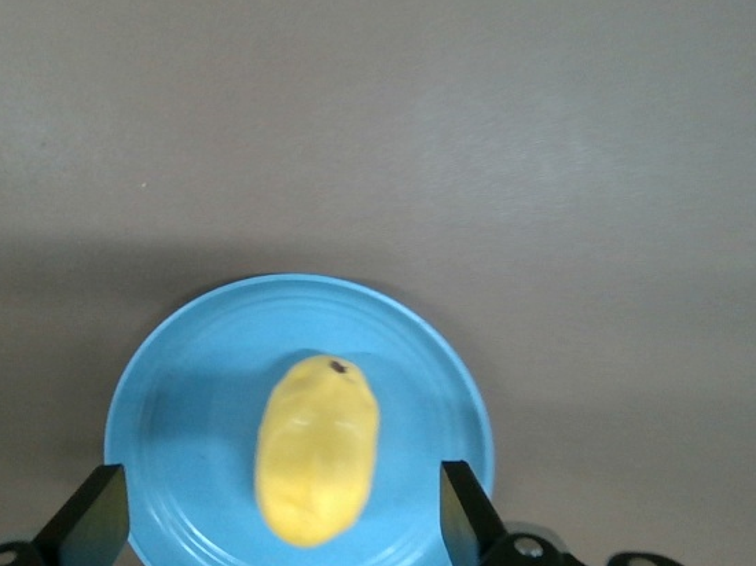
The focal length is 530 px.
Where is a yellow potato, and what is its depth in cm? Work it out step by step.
Position in the image: (318, 434)
Opposite edges: (306, 545), (326, 357)
Size in the image = sqrt((326 - 306)^2 + (545 - 357)^2) = 189 px
Real size ≈ 8.3 cm
Depth = focal length * real size / size in the image = 530 * 8.3 / 189 = 23.3 cm
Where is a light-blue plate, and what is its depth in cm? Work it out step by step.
Position in the image: (195, 386)
Opposite edges: (106, 442), (491, 442)
Size in the image = 491 - 106 = 385 px
Real size ≈ 19.6 cm
Depth = focal length * real size / size in the image = 530 * 19.6 / 385 = 27.0 cm
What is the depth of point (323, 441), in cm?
22.5
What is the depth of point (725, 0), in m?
0.25
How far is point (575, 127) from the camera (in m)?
0.26
